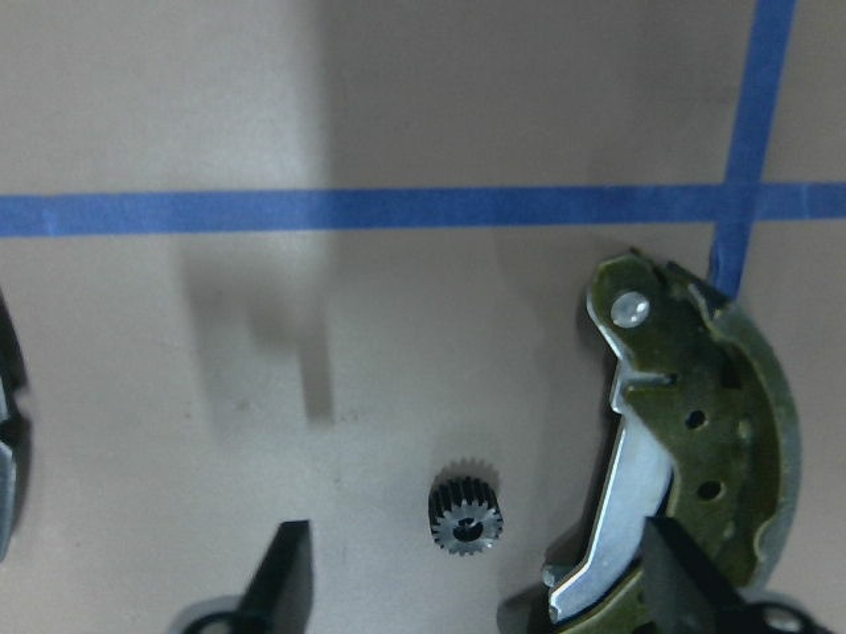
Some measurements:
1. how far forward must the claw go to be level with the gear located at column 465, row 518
2.3 cm.
